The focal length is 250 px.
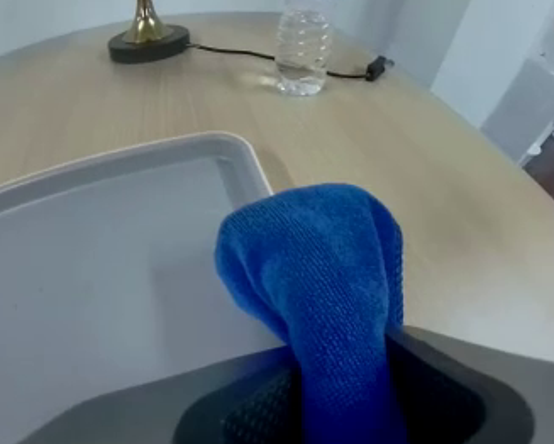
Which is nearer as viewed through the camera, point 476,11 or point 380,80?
point 380,80

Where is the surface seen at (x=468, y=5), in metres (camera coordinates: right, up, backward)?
(0.484, 0.601, -0.426)

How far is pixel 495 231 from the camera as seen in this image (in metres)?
0.19

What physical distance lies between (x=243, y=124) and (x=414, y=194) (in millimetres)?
175

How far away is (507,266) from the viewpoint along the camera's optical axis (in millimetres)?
166

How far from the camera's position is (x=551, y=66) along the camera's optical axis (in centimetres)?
59.3

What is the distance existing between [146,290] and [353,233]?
10.3cm

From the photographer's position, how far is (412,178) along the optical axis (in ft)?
0.73

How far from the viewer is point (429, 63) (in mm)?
607

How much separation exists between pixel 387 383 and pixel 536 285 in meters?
0.21

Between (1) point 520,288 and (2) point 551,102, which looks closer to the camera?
(1) point 520,288

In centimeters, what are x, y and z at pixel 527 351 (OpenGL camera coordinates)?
(17.8, -10.3, -12.0)

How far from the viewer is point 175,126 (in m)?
0.23

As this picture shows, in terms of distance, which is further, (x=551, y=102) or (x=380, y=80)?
(x=551, y=102)

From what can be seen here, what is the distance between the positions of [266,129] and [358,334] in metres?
0.21

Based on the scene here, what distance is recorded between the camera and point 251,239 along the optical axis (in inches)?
4.15

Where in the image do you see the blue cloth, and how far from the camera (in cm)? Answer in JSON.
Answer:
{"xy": [317, 287], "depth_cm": 8.6}

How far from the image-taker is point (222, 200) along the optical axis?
161 mm
